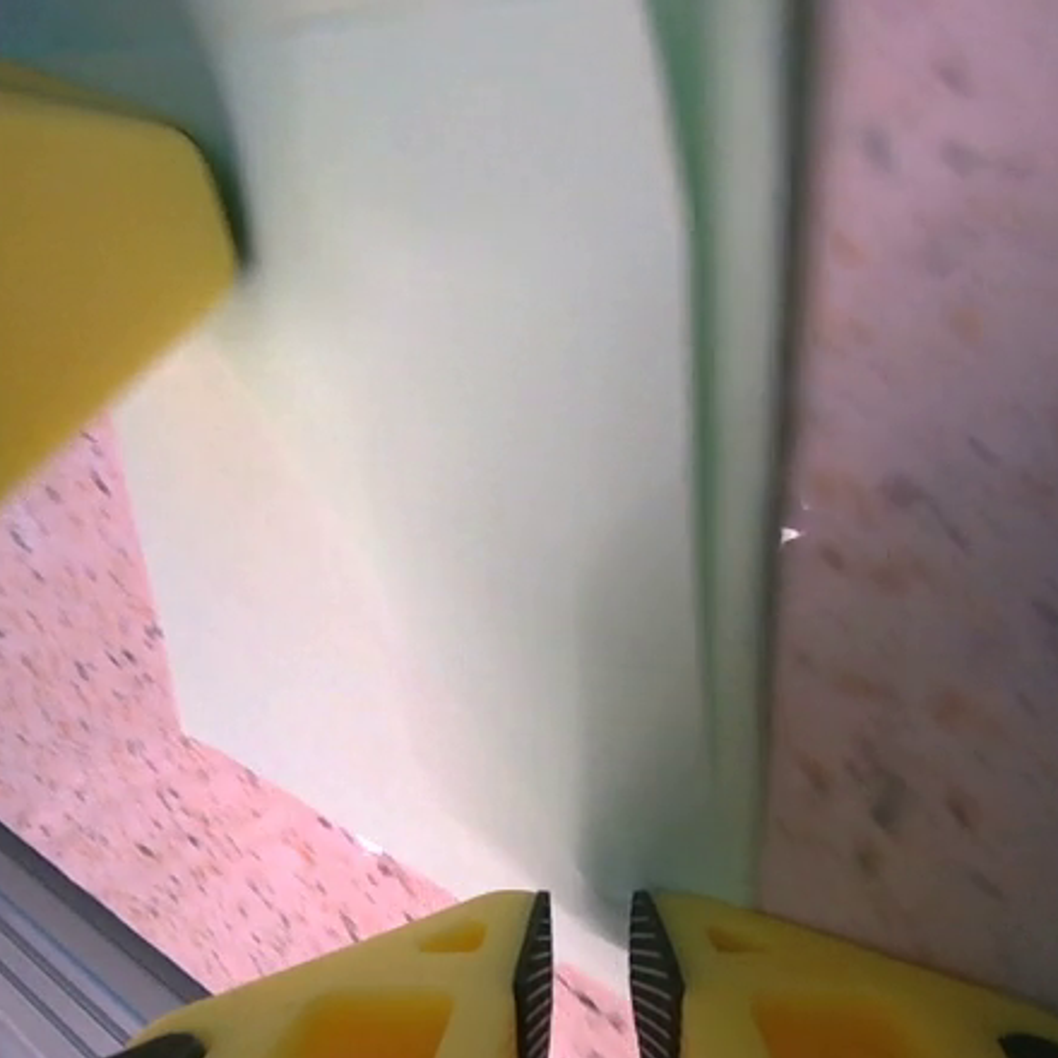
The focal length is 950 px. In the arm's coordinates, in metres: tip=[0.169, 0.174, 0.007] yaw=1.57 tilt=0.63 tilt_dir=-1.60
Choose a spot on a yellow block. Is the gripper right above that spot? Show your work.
Yellow block: at (20, 239)
Where the gripper would land: (619, 912)
Gap right in the picture: about -0.039 m
Gap up in the picture: about 0.065 m
Picture right, in the arm's axes = (cos(yaw), sin(yaw)) = (cos(1.57), sin(1.57)) = (0.001, 1.000)
Picture up, in the arm's axes = (-sin(yaw), cos(yaw)) = (-1.000, 0.001)
Move = gap right * picture right + gap up * picture up = -0.039 * (0.001, 1.000) + 0.065 * (-1.000, 0.001) = (-0.065, -0.039) m
Target = tip + move = (0.169, 0.174) + (-0.065, -0.039) = (0.104, 0.135) m
Distance to move = sqrt((-0.065)^2 + (-0.039)^2) = 0.076 m
Lined up (within 0.02 m)? 0.076 >= 0.02, so no
